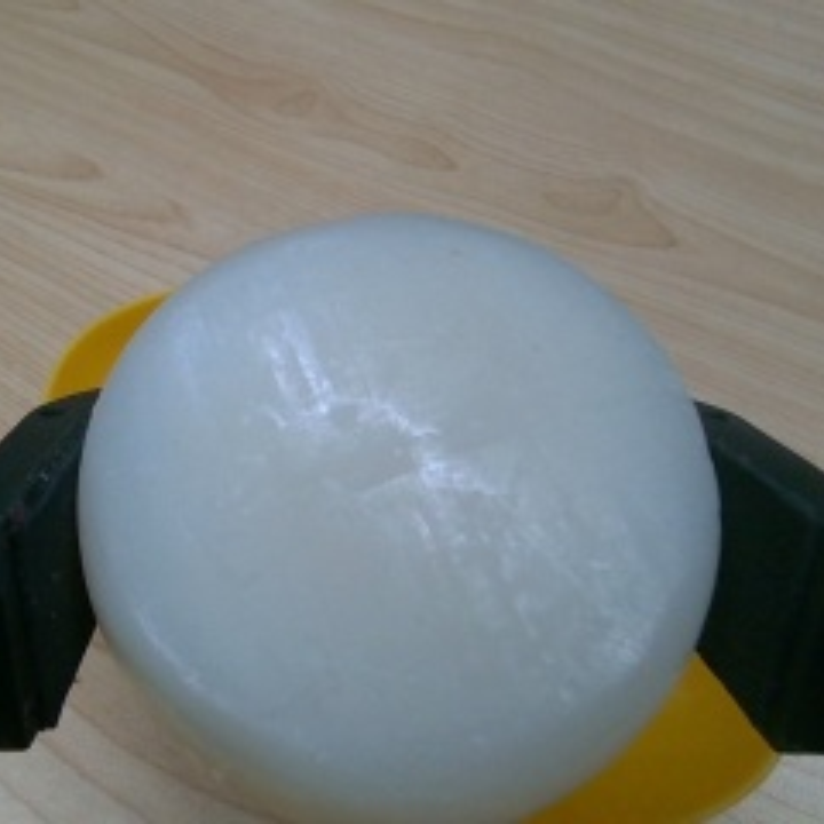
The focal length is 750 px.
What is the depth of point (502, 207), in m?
0.220
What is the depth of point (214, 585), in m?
0.070
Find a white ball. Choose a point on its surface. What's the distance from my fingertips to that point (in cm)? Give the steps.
Where the fingertips would meet: at (369, 469), depth ≈ 11.2 cm
White ball: at (399, 489), depth ≈ 7.1 cm
Forward = object depth - fingertip depth = 7.1 - 11.2 = -4.1 cm
Right of the fingertips ≈ 0.0 cm
Down from the fingertips ≈ -0.1 cm
Total distance = √(forward² + right² + down²) = √((-4.1)² + 0.0² + (-0.1)²) = 4.1 cm
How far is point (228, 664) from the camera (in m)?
0.068
